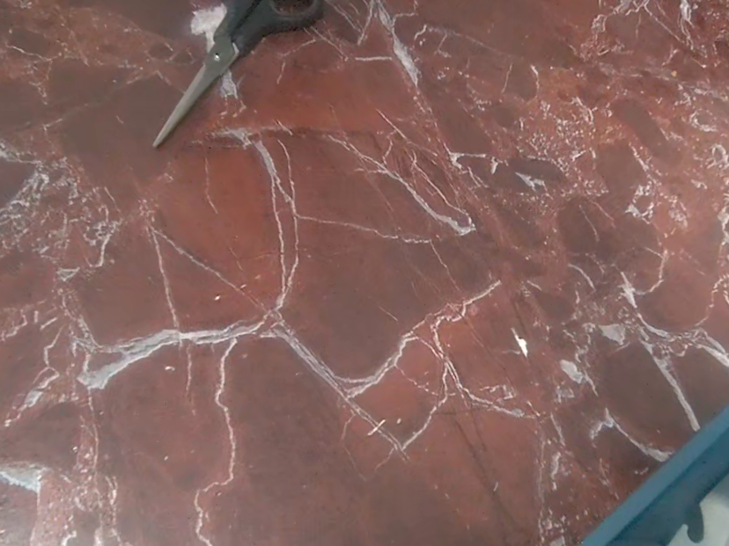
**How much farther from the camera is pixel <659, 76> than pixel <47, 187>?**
2.2 inches

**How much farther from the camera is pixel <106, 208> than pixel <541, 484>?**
2.4 inches

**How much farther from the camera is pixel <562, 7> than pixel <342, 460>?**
5.5 inches

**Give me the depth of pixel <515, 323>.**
11.1 inches

